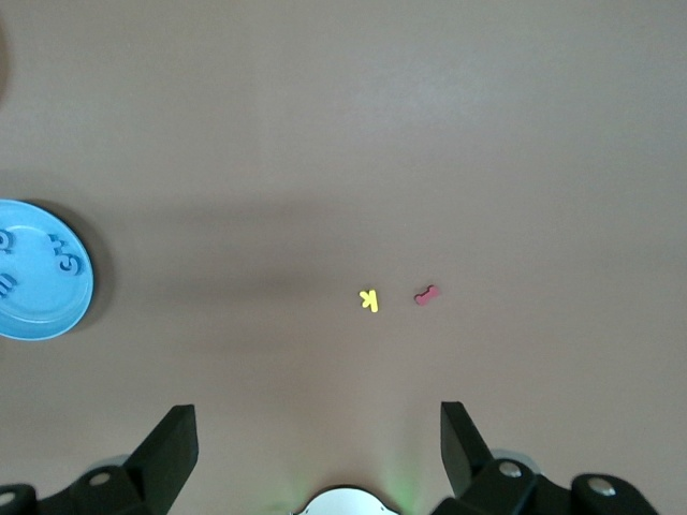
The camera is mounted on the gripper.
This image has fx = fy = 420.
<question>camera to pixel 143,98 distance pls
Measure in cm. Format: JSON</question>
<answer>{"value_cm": 51.8}</answer>
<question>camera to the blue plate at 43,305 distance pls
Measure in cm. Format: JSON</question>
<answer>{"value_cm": 58.5}</answer>
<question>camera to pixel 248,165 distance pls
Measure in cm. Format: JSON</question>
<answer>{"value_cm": 54.2}</answer>
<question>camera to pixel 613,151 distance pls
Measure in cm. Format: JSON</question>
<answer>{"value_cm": 54.0}</answer>
